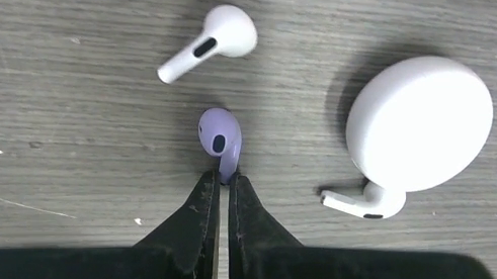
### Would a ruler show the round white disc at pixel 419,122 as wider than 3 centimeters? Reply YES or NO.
YES

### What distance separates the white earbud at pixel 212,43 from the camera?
11.3 centimeters

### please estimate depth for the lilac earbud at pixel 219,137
13.5 centimeters

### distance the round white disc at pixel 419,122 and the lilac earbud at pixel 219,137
6.6 centimeters

